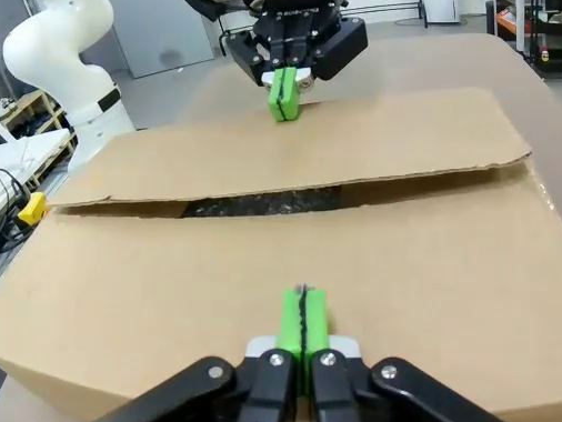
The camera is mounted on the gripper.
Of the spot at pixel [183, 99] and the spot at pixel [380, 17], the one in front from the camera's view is the spot at pixel [183, 99].
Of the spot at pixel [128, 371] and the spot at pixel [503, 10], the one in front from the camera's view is the spot at pixel [128, 371].
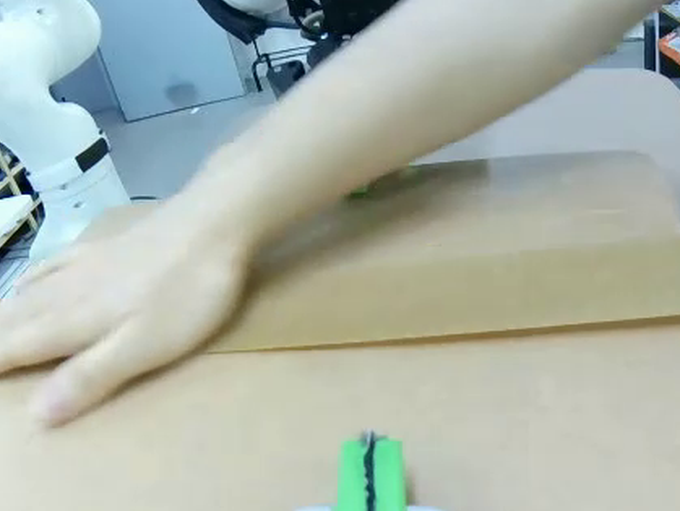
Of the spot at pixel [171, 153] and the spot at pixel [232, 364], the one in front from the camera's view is the spot at pixel [232, 364].
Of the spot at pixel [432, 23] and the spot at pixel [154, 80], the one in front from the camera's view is the spot at pixel [432, 23].
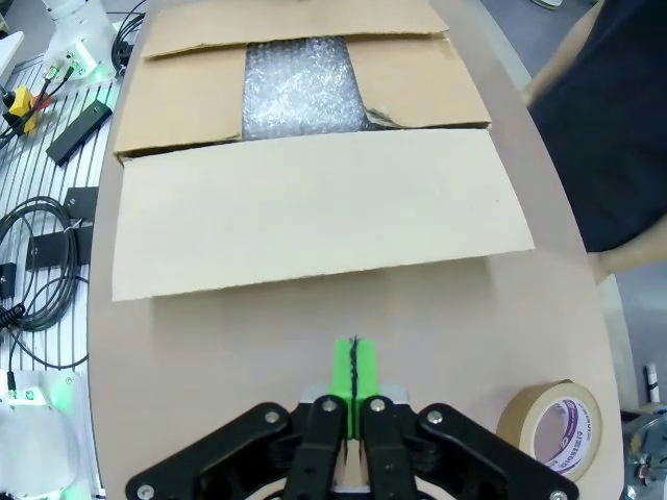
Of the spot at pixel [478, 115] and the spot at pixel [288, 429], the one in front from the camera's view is the spot at pixel [288, 429].
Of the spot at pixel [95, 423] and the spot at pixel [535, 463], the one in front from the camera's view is the spot at pixel [535, 463].
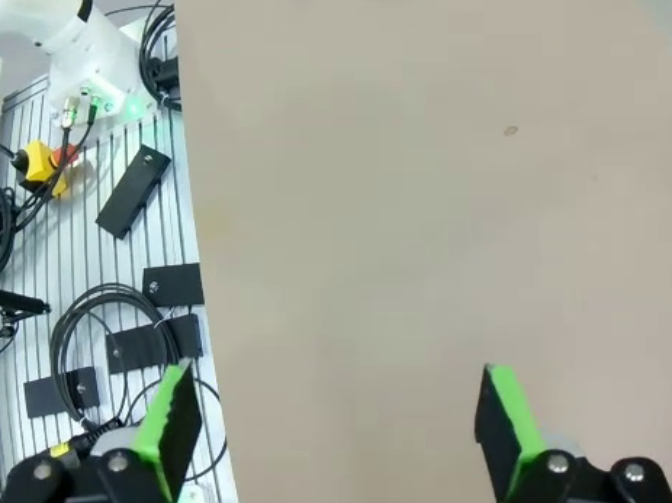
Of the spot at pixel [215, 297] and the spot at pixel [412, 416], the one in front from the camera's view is the spot at pixel [412, 416].
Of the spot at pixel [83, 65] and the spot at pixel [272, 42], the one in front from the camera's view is the spot at pixel [272, 42].
